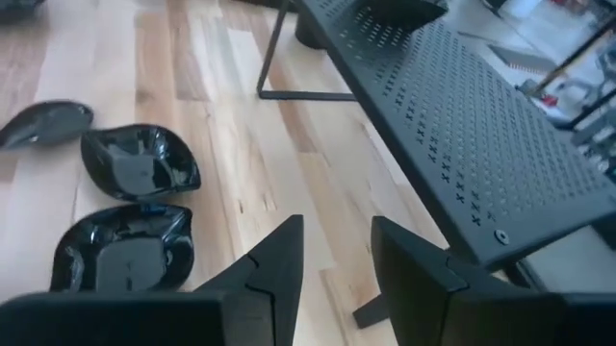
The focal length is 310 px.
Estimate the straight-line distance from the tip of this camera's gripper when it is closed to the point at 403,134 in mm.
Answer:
129

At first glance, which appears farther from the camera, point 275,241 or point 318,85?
point 318,85

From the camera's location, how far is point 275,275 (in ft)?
0.212

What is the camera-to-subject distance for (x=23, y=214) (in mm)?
241

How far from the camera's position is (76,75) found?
346mm

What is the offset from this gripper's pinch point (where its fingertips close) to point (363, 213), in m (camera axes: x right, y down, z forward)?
(0.053, 0.027, 0.256)

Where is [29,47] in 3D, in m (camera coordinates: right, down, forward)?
(-0.314, -0.143, 0.348)

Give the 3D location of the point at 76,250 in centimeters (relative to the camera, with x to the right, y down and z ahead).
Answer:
(-16.3, 5.3, 21.7)

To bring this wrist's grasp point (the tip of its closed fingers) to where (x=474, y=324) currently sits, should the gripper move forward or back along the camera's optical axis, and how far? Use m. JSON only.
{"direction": "back", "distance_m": 0.058}

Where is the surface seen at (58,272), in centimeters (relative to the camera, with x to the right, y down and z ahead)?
(-16.7, 6.5, 20.6)

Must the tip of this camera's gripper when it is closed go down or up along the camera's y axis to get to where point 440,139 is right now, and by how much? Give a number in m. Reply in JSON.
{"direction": "up", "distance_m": 0.044}

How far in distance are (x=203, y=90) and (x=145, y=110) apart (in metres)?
0.079

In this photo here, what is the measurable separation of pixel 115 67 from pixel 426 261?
42.7cm

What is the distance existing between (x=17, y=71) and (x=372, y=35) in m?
0.367

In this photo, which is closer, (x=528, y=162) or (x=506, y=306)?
(x=506, y=306)

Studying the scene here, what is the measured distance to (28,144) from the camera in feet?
0.864

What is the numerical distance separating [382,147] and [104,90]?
14.12 inches

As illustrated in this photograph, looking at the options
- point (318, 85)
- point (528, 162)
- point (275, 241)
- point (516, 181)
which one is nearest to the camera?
point (275, 241)

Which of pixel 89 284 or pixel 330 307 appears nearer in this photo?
pixel 89 284

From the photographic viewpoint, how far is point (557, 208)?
0.738ft

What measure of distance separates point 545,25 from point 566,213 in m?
4.232

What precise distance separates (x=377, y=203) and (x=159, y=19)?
418 millimetres

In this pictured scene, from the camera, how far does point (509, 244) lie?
181 millimetres

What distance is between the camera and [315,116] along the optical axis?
449mm

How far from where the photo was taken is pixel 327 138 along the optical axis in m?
0.429

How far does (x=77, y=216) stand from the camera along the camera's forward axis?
0.254 m

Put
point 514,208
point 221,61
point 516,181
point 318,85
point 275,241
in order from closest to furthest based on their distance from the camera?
point 275,241
point 514,208
point 516,181
point 221,61
point 318,85
